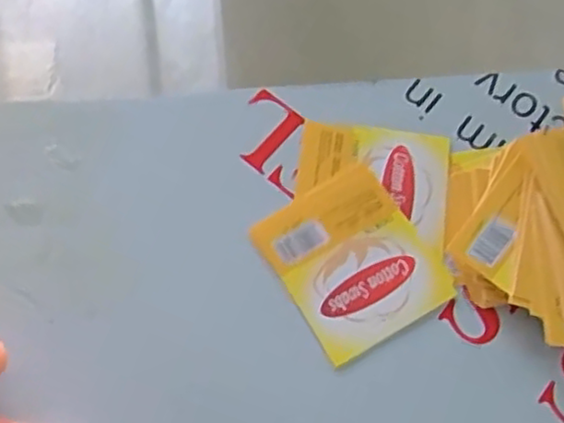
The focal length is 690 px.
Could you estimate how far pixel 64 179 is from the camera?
7.70 inches

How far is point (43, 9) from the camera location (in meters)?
0.218

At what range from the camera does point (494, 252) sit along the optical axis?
0.622 feet

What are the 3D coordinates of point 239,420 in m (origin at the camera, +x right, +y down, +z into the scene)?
(-0.011, 0.053, 0.176)

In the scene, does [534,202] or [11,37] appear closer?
[534,202]

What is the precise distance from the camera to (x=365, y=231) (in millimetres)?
194

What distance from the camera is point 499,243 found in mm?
190

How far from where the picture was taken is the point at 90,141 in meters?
0.199

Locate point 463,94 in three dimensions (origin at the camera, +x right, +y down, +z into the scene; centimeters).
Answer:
(5.6, -3.6, 21.4)

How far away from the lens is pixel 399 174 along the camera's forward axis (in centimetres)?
20.1

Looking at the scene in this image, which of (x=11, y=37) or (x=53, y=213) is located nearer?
(x=53, y=213)

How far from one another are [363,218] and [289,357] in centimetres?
4.4

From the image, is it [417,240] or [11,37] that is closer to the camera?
[417,240]

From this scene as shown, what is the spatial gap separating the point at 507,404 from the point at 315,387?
0.162ft

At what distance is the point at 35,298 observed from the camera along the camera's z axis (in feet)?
0.604

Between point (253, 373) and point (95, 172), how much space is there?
2.84 inches

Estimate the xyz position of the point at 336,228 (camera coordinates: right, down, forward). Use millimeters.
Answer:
(15, 5, 194)

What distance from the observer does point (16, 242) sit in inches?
7.48

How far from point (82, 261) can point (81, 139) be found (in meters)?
0.037

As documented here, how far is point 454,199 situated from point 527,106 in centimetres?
4.1

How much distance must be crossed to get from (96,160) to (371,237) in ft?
0.267
